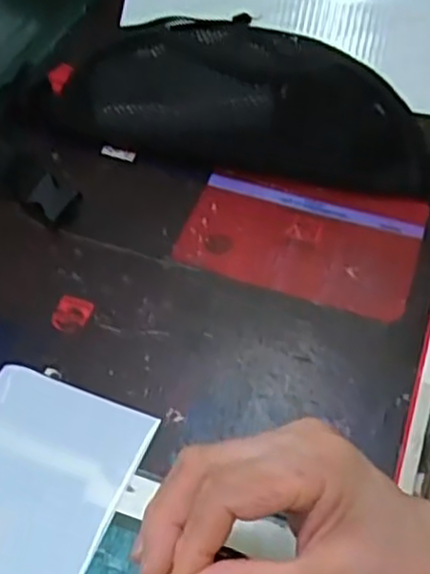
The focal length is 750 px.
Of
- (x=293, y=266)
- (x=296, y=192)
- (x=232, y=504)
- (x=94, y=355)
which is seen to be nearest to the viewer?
(x=232, y=504)

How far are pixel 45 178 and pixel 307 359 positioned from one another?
230 mm

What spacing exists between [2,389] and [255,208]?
0.232 meters

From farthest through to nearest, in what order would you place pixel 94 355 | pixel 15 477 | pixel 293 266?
pixel 293 266
pixel 94 355
pixel 15 477

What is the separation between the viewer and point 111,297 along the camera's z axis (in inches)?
19.34

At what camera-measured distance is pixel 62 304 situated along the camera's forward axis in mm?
482

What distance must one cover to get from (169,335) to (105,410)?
0.069 metres

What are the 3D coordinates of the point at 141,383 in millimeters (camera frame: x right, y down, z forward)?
(-44, 58, 443)

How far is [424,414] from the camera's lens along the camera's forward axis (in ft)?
1.420

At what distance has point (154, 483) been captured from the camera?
398 mm

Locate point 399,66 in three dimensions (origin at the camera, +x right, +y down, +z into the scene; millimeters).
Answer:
(152, -180, 642)

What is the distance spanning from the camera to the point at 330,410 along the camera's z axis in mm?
435

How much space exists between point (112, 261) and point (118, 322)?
2.08 inches

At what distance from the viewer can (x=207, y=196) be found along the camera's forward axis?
1.839ft

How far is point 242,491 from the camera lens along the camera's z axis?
28.1 cm

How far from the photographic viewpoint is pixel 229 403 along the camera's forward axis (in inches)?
17.15

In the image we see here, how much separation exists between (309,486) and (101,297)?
249 millimetres

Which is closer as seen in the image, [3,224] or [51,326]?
[51,326]

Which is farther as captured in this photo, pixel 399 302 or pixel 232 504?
pixel 399 302

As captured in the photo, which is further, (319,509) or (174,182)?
(174,182)

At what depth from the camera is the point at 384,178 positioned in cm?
55.5

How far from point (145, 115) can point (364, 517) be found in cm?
39.3

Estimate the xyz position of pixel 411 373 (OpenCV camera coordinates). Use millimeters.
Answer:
(121, 53, 456)
